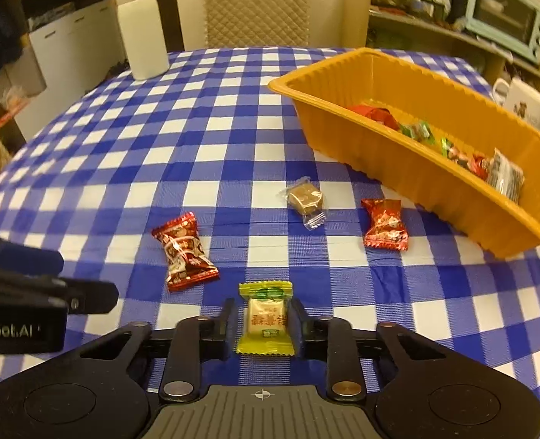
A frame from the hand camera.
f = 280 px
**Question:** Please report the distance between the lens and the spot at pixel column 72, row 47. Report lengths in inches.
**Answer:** ~64.5 inches.

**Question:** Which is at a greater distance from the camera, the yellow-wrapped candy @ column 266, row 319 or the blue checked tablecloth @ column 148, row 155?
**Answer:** The blue checked tablecloth.

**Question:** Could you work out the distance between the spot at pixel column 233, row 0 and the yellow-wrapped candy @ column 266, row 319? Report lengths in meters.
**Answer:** ~1.188 meters.

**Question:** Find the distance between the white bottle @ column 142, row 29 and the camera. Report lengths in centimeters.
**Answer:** ~35.5 centimeters.

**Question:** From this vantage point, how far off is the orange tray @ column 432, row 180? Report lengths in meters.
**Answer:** ~0.190 meters.

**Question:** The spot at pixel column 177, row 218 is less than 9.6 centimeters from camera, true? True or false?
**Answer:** False.

